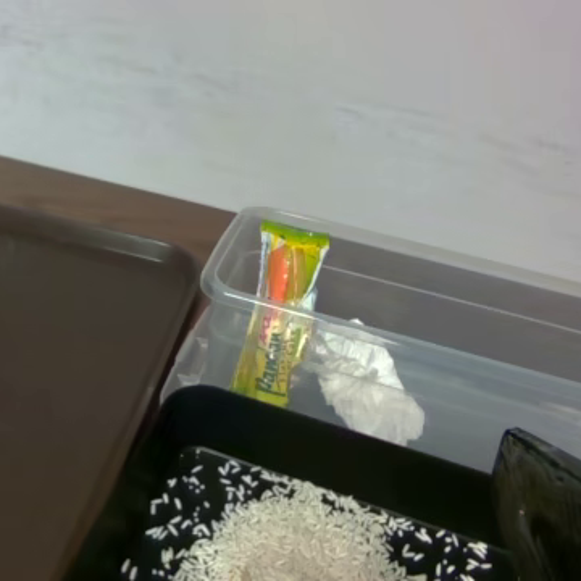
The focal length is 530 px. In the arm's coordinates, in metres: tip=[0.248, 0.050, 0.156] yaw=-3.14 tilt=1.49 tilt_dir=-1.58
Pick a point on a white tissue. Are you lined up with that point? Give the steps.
White tissue: at (370, 401)
Going straight down, the gripper lands: below the picture
Offset right in the picture ≈ 0.108 m
Offset up in the picture ≈ 0.187 m
Picture right, in the arm's axes = (cos(yaw), sin(yaw)) = (cos(-3.14), sin(-3.14)) = (-1.000, -0.002)
Picture up, in the arm's axes = (-sin(yaw), cos(yaw)) = (0.002, -1.000)
Move = offset right * picture right + offset up * picture up = 0.108 * (-1.000, -0.002) + 0.187 * (0.002, -1.000) = (-0.108, -0.187) m
Target = tip + move = (0.248, 0.050) + (-0.108, -0.187) = (0.140, -0.137) m
Distance to move = sqrt((-0.108)^2 + (-0.187)^2) = 0.216 m
Lined up (within 0.02 m)? 0.216 >= 0.02, so no
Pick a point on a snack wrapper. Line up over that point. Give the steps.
Snack wrapper: at (296, 247)
Going straight down, the gripper lands: below the picture
Offset right in the picture ≈ 0.053 m
Offset up in the picture ≈ 0.253 m
Picture right, in the arm's axes = (cos(yaw), sin(yaw)) = (cos(-3.14), sin(-3.14)) = (-1.000, -0.002)
Picture up, in the arm's axes = (-sin(yaw), cos(yaw)) = (0.002, -1.000)
Move = offset right * picture right + offset up * picture up = 0.053 * (-1.000, -0.002) + 0.253 * (0.002, -1.000) = (-0.052, -0.253) m
Target = tip + move = (0.248, 0.050) + (-0.052, -0.253) = (0.196, -0.203) m
Distance to move = sqrt((-0.052)^2 + (-0.253)^2) = 0.258 m
Lined up before moving (within 0.02 m)? 0.258 >= 0.02, so no
